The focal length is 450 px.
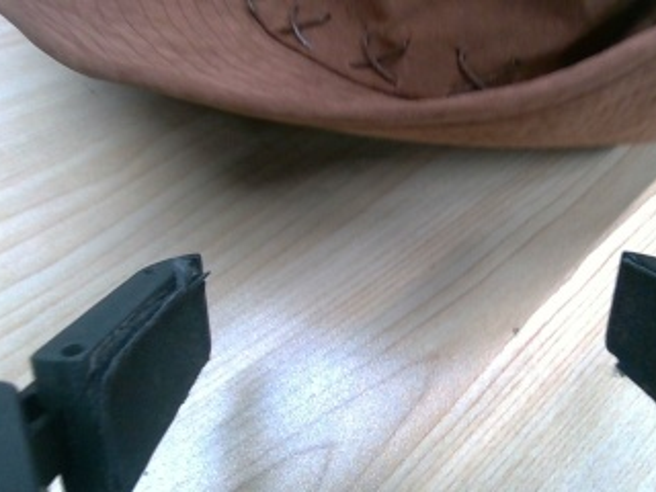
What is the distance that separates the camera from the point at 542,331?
0.16m

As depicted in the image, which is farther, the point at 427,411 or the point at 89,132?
the point at 89,132

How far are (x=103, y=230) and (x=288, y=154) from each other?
0.07 metres

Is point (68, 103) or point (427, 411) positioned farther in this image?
point (68, 103)

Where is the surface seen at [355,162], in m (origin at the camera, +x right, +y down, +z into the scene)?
(0.012, -0.034, 0.185)

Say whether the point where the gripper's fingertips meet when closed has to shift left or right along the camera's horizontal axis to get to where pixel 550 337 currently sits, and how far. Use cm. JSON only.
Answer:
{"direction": "right", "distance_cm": 6.5}

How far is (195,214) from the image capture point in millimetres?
173

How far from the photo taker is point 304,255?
0.17m

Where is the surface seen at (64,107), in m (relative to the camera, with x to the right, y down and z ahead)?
(-0.106, -0.056, 0.186)

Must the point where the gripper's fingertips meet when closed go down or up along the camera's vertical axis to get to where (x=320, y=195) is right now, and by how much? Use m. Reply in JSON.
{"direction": "up", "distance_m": 0.028}

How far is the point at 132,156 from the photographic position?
0.18 m

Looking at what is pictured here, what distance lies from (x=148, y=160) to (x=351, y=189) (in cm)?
8.1

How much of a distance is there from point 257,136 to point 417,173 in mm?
68

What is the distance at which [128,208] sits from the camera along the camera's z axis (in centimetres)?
17.2

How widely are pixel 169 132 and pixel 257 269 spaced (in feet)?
0.23

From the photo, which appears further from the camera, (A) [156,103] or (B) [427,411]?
(A) [156,103]

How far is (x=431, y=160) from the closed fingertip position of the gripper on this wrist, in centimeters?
9.0

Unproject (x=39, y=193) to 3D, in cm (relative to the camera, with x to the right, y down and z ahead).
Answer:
(-10.6, -1.9, 17.1)

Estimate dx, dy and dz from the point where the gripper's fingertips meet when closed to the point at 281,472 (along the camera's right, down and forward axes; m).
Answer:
(-0.032, 0.062, 0.025)

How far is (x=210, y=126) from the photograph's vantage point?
188 mm

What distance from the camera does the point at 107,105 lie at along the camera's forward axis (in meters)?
0.19

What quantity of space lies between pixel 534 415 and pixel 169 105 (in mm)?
185

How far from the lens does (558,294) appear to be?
0.17 meters

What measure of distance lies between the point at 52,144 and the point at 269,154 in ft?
0.27

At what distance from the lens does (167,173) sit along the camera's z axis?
17.9 centimetres
